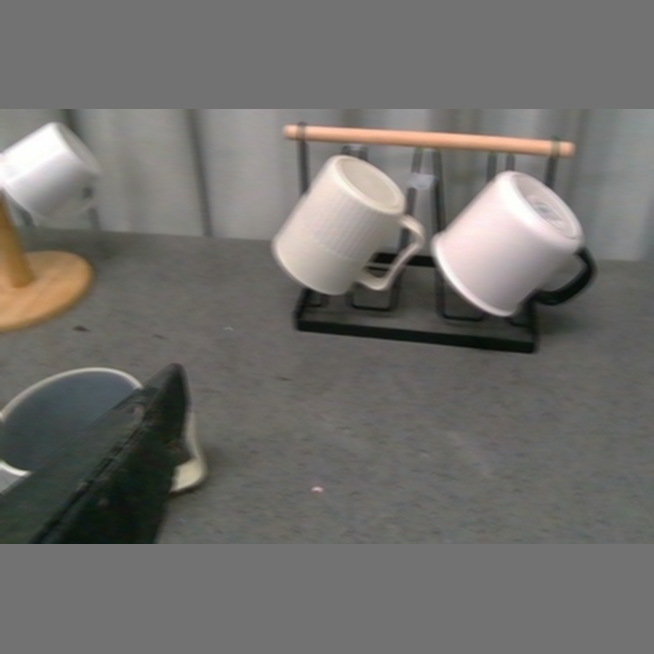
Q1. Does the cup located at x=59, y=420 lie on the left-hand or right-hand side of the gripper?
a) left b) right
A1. a) left

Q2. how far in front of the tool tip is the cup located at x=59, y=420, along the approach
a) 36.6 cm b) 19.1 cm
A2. b) 19.1 cm

